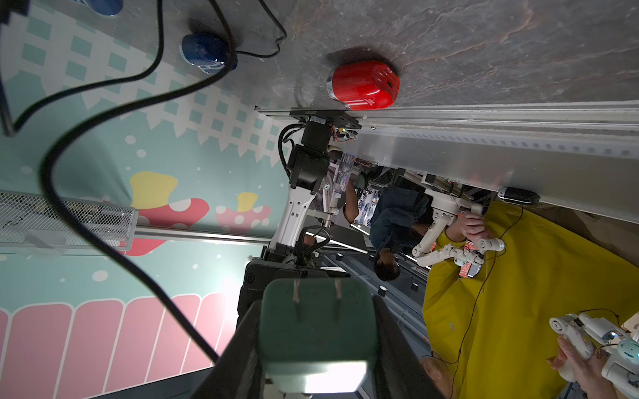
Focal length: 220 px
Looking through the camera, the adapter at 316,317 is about 3.1 inches away.
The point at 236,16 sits 8.9 inches from the camera.
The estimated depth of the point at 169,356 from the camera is 30.8 inches.
